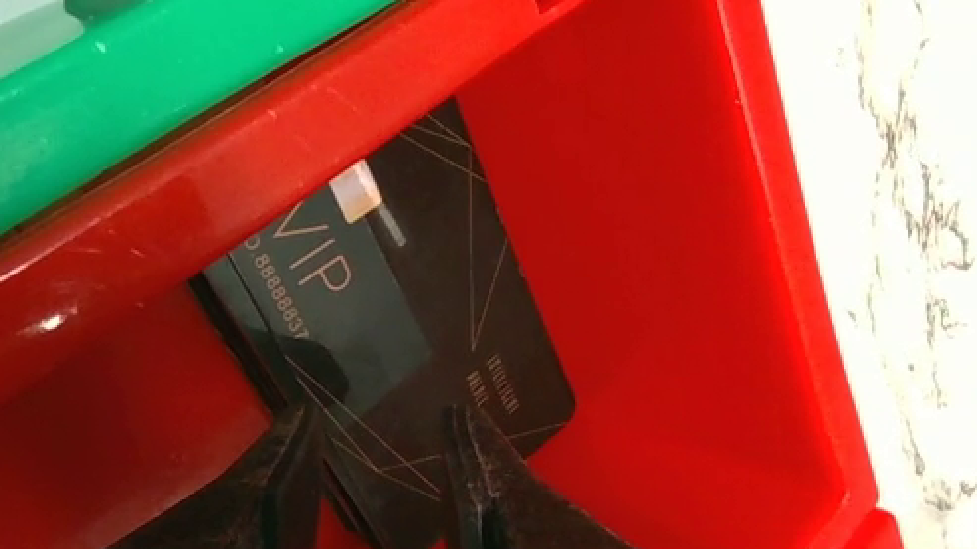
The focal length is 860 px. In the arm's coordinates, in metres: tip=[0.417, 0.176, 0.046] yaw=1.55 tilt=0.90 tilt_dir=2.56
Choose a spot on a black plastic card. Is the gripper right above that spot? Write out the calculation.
Black plastic card: pixel (409, 341)
Where the gripper would land: (331, 399)
Offset right in the image ~ 0.017 m
Offset up in the image ~ 0.009 m
Image right, in the arm's axes = (cos(yaw), sin(yaw)) = (cos(1.55), sin(1.55)) = (0.021, 1.000)
Image up, in the arm's axes = (-sin(yaw), cos(yaw)) = (-1.000, 0.021)
Move = offset right * image right + offset up * image up = 0.017 * (0.021, 1.000) + 0.009 * (-1.000, 0.021) = (-0.009, 0.017) m
New position = tip + move = (0.417, 0.176) + (-0.009, 0.017) = (0.408, 0.193) m
Length of the move = sqrt((-0.009)**2 + 0.017**2) = 0.019 m
Lined up (within 0.02 m)? 0.019 < 0.02, so yes
